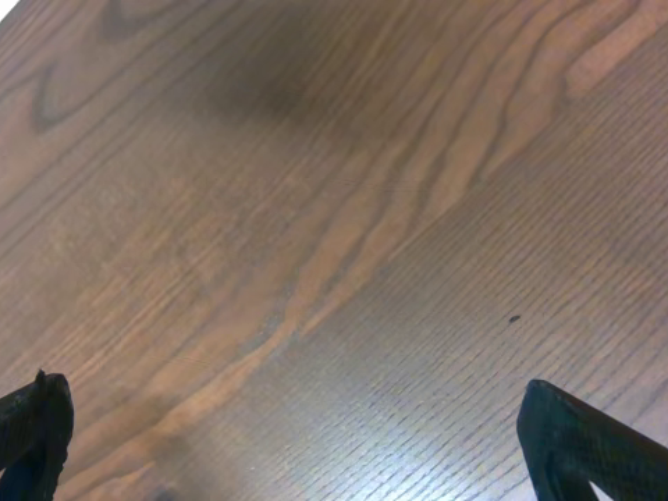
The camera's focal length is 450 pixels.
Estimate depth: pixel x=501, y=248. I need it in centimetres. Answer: 28.4 cm.
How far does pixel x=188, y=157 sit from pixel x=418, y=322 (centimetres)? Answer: Looks like 19.3 cm.
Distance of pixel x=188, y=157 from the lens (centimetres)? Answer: 31.4 cm or so.
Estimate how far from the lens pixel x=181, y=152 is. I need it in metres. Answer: Pixel x=181, y=152 sits about 0.315 m away.
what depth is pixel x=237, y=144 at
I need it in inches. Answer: Somewhere near 12.2 in.
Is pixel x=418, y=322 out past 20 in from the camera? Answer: Nope
